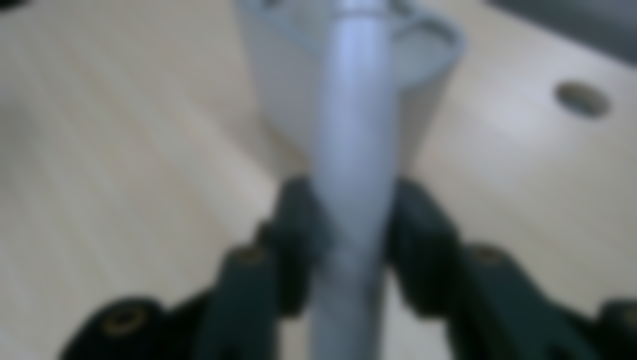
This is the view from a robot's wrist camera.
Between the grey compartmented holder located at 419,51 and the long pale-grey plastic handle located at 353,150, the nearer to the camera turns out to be the long pale-grey plastic handle.
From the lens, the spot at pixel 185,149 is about 27.6 cm away.
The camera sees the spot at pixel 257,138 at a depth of 28.2 cm.
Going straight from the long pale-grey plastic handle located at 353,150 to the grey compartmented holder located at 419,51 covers 14.7 cm.
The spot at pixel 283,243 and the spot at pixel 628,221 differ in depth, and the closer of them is the spot at pixel 283,243.
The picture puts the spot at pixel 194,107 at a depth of 30.2 cm.
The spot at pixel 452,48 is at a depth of 17.1 cm.
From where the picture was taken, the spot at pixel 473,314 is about 6.0 cm away.
